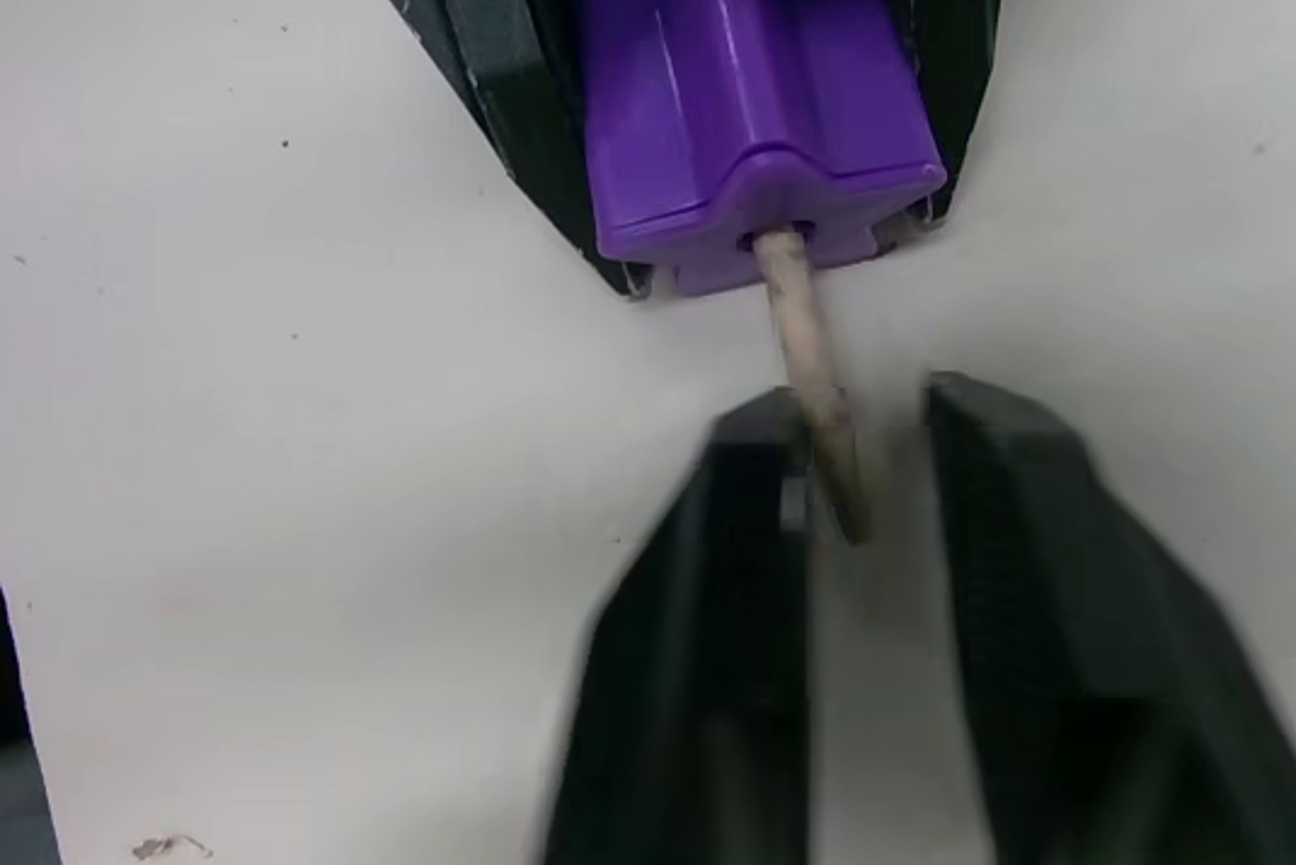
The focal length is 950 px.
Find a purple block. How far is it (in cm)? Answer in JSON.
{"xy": [744, 69], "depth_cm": 8.0}
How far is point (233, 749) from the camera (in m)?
0.098
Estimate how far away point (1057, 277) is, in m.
0.104
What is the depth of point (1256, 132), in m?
0.107
